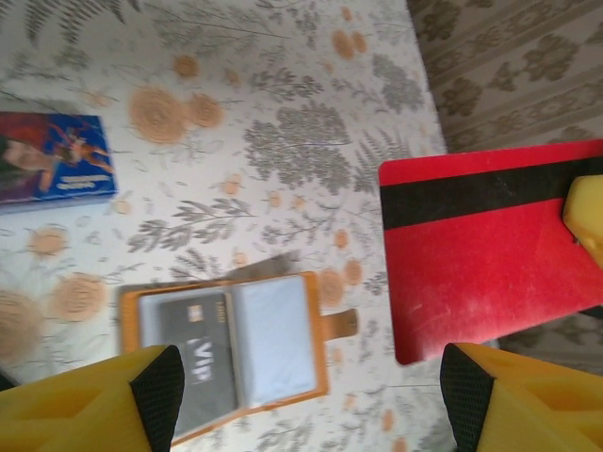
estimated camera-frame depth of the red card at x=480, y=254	10 centimetres
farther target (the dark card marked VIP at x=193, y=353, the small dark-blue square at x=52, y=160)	the dark card marked VIP
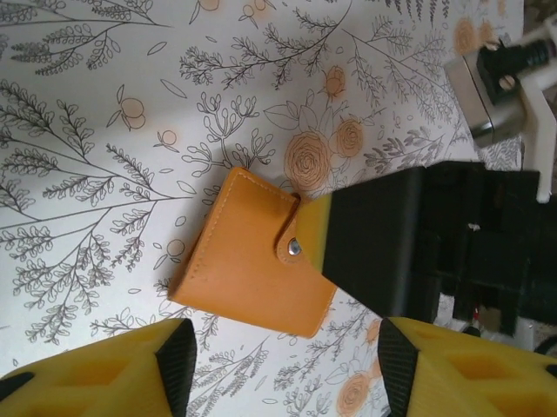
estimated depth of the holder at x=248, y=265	18 centimetres
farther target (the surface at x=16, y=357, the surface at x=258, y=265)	the surface at x=258, y=265
